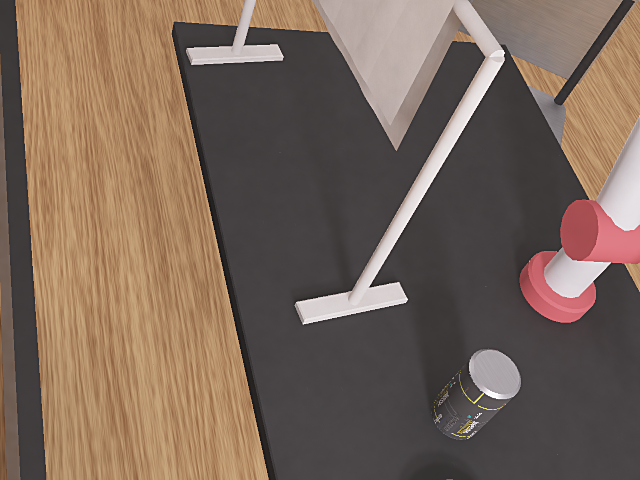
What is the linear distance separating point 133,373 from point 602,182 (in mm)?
1822

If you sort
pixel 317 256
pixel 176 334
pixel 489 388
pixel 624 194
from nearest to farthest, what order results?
pixel 489 388, pixel 624 194, pixel 317 256, pixel 176 334

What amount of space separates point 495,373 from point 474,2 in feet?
4.872

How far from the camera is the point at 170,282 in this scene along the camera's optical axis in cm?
214.3

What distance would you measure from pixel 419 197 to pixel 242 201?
0.327 m

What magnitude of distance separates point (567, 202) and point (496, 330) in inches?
12.94

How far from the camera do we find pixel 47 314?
1.986 meters

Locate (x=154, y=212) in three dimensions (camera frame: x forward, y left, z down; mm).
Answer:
(2266, 459, -76)

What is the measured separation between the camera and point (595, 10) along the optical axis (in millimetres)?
2110

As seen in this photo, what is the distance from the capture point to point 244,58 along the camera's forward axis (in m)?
1.334

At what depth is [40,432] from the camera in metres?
0.685

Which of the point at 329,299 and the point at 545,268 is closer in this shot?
the point at 329,299

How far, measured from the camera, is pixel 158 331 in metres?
2.046

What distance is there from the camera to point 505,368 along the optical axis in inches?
37.85

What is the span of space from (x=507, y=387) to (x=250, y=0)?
2.281 feet

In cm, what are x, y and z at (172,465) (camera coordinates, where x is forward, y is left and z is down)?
(185.1, 33.4, 51.1)

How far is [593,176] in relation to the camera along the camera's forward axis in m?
2.926

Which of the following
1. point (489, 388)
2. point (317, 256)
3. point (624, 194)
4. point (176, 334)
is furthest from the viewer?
point (176, 334)

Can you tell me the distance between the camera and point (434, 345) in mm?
1106

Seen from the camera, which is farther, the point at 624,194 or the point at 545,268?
the point at 545,268

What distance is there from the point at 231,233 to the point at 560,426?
511 mm

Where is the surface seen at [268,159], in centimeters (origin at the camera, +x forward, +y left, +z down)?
(122.6, 7.7, -12.1)

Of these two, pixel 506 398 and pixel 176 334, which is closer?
pixel 506 398
